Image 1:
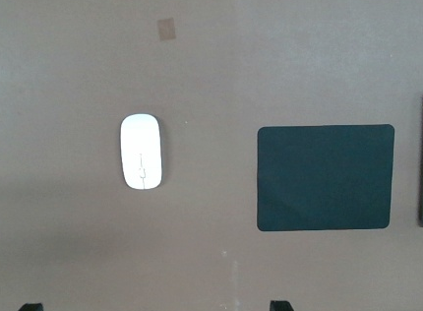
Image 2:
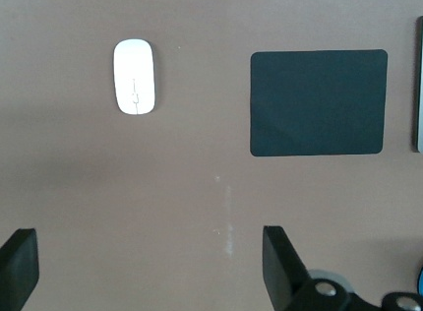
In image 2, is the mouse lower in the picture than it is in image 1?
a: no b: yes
a
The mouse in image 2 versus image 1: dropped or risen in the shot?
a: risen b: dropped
a
